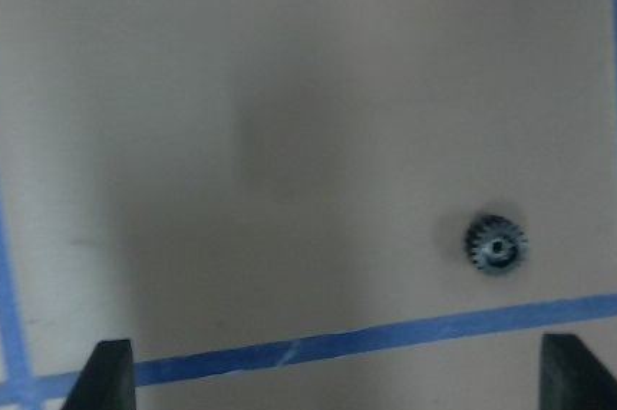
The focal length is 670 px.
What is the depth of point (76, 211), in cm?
25.2
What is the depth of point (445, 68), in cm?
24.8
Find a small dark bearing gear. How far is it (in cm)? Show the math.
Location: (495, 240)
Endpoints: (467, 245), (527, 245)
Apparent size = 527 - 467 = 60 px
True size ≈ 2.4 cm
Distance from the camera = focal length × true size / apparent size = 670 × 2.4 / 60 = 26.8 cm
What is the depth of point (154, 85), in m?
0.247
